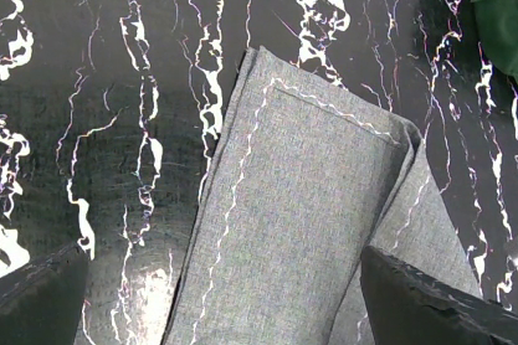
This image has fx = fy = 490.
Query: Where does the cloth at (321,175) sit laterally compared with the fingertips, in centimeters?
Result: Right by 8.0 centimeters.
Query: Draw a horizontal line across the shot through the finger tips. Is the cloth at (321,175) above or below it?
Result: Above.
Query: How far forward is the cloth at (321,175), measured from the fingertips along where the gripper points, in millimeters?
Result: Around 213 millimeters.
